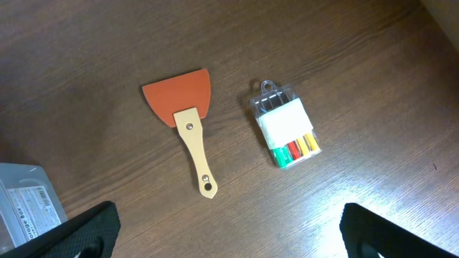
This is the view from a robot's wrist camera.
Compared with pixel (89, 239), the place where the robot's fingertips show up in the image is higher.
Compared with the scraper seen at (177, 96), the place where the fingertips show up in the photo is lower.
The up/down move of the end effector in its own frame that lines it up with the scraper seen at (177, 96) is 28 mm down.
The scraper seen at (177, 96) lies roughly 269 mm from the fingertips.
